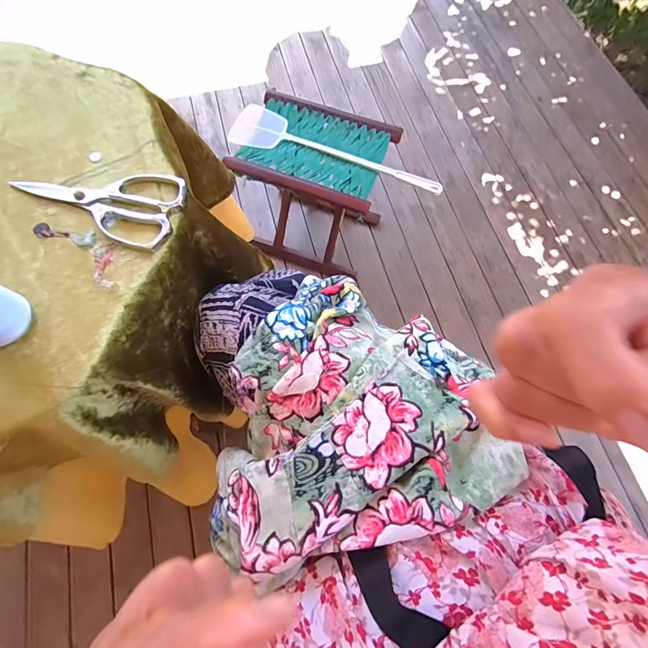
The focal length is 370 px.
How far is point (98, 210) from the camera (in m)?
0.365
